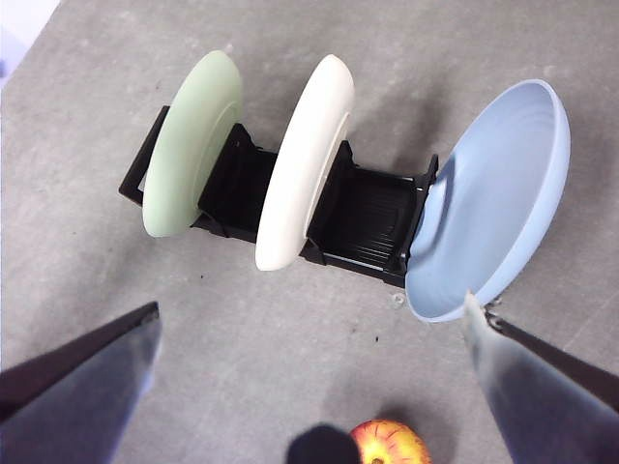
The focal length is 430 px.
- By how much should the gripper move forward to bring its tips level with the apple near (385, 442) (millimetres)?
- 135mm
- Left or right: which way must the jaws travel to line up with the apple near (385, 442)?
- right
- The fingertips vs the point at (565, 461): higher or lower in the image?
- higher
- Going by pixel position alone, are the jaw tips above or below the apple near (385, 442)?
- above
